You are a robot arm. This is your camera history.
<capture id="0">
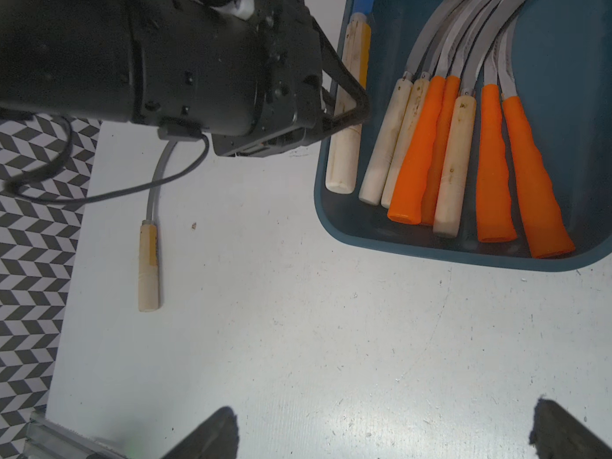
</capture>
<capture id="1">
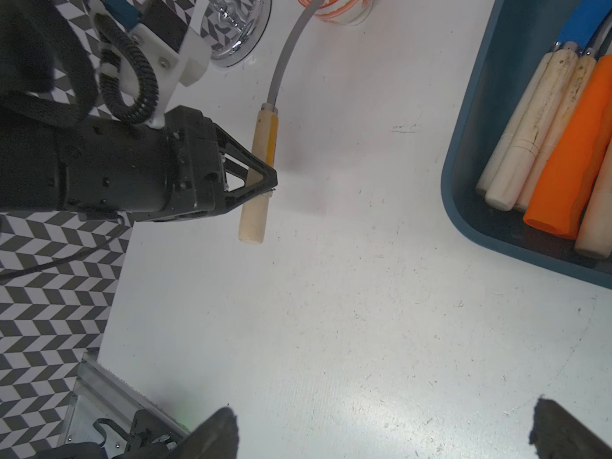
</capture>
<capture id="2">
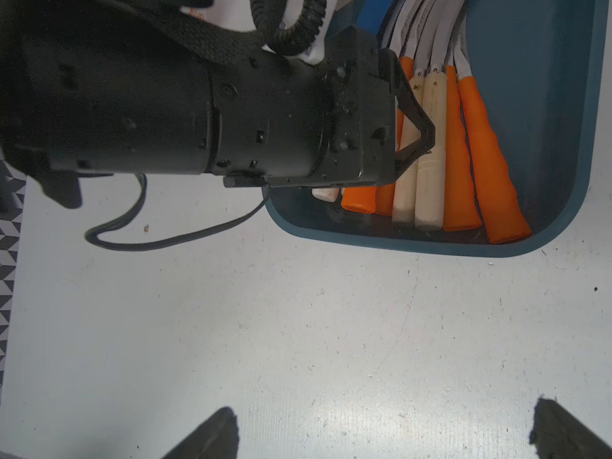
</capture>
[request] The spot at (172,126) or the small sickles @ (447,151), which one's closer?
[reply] spot at (172,126)
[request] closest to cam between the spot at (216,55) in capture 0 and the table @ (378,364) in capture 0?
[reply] spot at (216,55) in capture 0
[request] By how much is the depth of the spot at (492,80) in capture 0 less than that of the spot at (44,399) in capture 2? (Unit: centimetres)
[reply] 23.1
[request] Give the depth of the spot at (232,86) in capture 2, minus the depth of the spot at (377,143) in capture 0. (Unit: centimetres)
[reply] -16.8
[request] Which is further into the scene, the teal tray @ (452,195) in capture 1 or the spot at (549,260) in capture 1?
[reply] teal tray @ (452,195) in capture 1
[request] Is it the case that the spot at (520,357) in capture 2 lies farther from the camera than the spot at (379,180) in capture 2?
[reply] Yes.
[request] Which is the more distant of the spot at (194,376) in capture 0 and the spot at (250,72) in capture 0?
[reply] spot at (194,376) in capture 0
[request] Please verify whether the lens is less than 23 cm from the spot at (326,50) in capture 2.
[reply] Yes.
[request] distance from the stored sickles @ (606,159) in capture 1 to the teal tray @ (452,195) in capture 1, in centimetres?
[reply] 12.5
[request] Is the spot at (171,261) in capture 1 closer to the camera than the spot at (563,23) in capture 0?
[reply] No.
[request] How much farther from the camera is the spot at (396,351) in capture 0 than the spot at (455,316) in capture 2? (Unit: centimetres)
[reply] 3.8
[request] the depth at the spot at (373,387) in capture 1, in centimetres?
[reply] 28.9
